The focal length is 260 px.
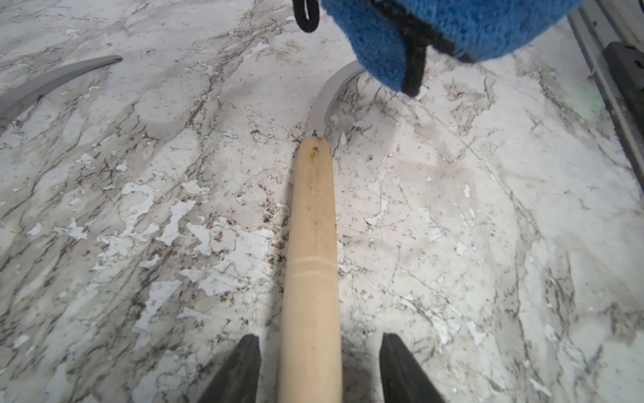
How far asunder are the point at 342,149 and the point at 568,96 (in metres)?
0.212

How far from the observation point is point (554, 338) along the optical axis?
118 millimetres

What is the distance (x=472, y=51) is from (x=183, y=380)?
0.510ft

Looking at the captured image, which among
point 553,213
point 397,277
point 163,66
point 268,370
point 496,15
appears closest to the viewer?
point 496,15

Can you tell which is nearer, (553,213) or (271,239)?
(271,239)

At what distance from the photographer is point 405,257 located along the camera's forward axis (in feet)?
0.441

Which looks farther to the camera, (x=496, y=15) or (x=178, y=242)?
(x=178, y=242)

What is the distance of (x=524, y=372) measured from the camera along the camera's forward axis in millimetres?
110

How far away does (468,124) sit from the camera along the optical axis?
197mm

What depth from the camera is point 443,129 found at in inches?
7.61

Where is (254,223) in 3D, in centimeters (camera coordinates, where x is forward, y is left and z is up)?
(14.0, 3.7, -1.2)

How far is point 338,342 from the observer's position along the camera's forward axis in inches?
3.47

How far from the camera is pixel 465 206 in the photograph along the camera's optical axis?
15.5 cm

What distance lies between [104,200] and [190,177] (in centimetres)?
4.7

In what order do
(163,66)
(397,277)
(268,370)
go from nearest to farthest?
(268,370), (397,277), (163,66)

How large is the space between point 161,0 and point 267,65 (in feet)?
0.627

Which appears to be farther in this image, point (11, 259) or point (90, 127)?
point (90, 127)

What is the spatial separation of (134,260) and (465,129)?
0.740ft

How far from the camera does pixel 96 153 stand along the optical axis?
0.531 feet

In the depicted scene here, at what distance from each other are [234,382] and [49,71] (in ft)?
0.895

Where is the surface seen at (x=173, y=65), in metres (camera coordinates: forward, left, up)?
(0.223, 0.131, 0.112)

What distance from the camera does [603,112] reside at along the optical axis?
21.7 cm

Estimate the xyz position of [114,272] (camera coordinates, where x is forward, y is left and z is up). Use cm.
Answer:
(12.1, 10.0, -3.2)
